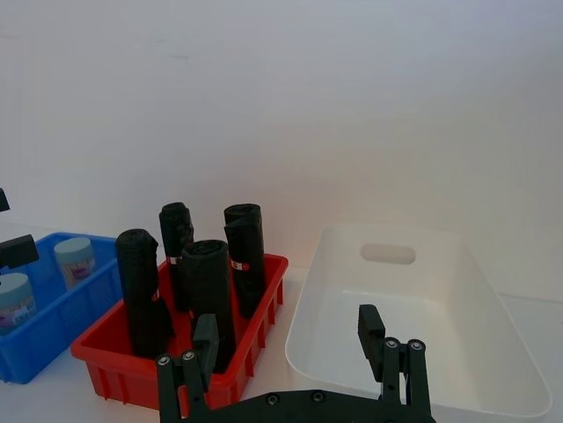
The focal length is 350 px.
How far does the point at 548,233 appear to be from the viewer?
486mm

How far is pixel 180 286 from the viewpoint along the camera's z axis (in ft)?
1.586

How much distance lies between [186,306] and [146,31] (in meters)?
0.430

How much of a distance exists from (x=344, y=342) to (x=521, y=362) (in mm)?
204

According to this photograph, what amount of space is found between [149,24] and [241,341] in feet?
1.615

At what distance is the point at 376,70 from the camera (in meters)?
0.473

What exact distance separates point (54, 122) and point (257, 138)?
40.7 cm

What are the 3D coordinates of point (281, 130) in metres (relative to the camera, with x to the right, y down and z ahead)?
(0.001, -0.127, 0.542)

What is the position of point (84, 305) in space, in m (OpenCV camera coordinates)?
(-0.261, 0.125, 0.460)

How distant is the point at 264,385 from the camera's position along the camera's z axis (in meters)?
0.394

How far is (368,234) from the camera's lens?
50.9cm

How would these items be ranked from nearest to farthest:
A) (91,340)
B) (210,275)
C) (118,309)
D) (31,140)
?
1. (210,275)
2. (91,340)
3. (118,309)
4. (31,140)

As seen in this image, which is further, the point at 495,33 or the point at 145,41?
the point at 145,41

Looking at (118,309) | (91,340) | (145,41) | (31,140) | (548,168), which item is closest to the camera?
(91,340)

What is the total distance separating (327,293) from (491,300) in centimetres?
22.8

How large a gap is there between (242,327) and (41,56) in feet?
1.923

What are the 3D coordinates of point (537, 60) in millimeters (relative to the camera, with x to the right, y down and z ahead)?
(313, -185, 419)

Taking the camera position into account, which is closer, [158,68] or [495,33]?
[495,33]

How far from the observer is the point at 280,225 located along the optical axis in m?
0.604

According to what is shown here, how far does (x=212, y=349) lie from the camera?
0.152 meters

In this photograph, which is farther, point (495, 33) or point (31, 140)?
point (31, 140)

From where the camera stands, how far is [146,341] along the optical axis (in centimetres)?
40.0

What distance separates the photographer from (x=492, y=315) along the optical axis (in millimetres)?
348
